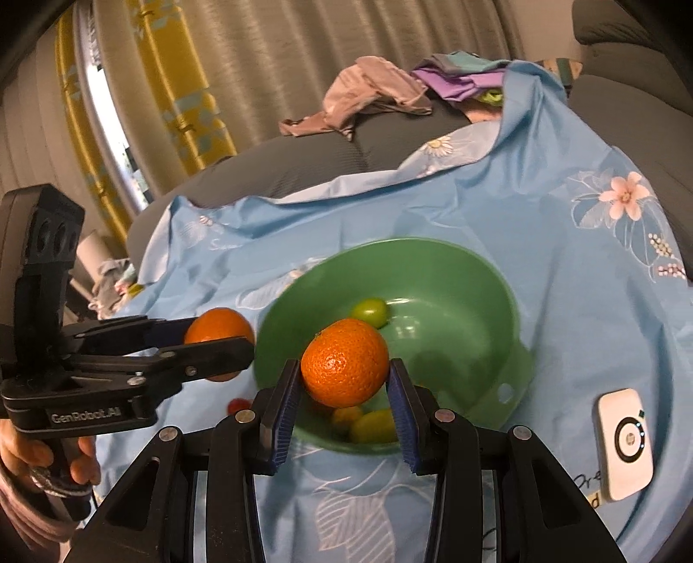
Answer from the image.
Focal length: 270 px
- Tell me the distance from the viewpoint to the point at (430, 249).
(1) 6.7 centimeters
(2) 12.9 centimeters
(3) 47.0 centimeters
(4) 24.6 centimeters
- (4)
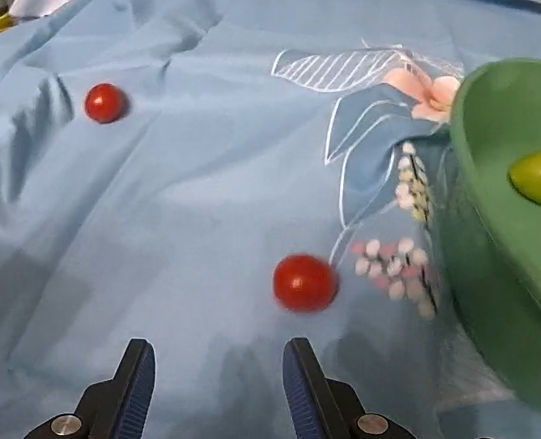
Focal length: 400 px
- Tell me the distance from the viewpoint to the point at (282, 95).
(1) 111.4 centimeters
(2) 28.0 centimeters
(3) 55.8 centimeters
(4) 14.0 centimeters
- (2)
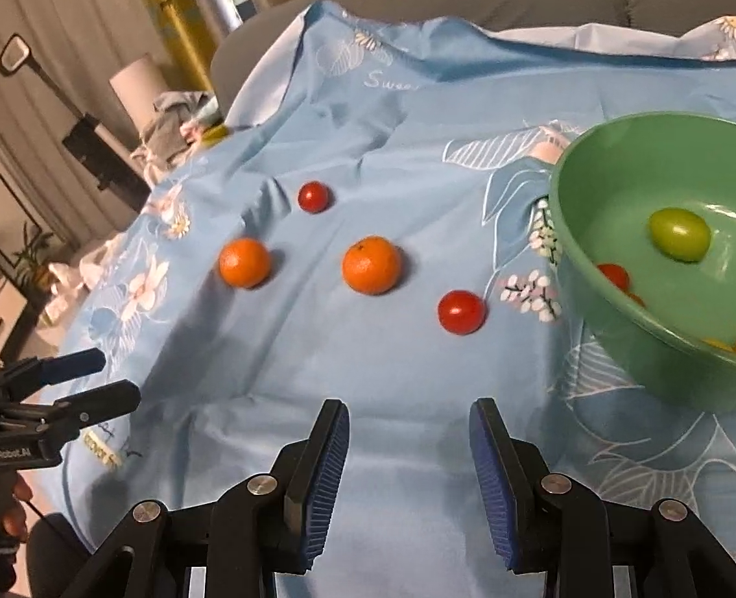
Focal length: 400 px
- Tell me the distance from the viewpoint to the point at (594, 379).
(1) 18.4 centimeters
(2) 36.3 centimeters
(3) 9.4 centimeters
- (1)
